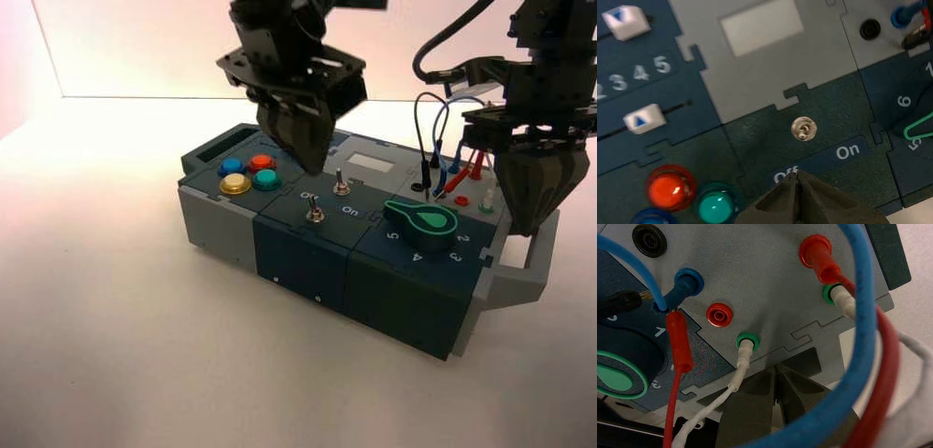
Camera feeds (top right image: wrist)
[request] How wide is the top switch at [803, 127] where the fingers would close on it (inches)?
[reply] 0.7
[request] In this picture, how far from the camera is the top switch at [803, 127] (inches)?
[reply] 6.7
